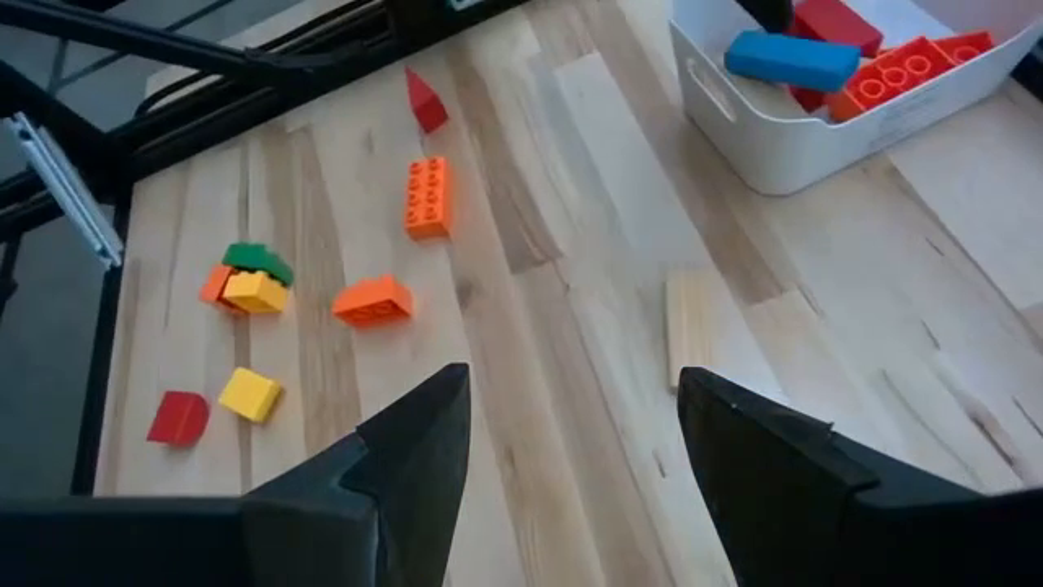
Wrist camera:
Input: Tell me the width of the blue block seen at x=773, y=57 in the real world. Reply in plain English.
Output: The blue block seen at x=773, y=57 measures 28 millimetres across.
